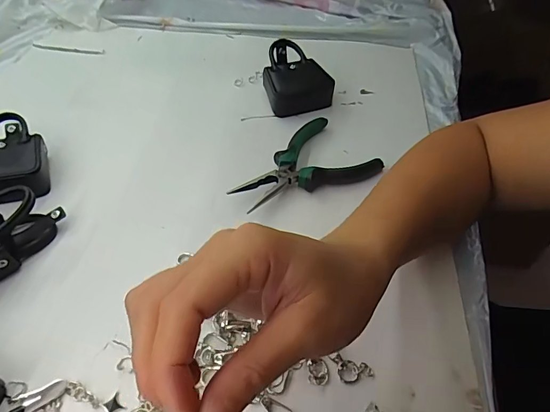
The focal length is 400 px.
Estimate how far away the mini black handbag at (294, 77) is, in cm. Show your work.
Opposite edges: (285, 38), (285, 117)
True size ~ 9.8 cm
Size in the image = 117 - 38 = 79 px
Depth = focal length * true size / size in the image = 400 * 9.8 / 79 = 49.6 cm
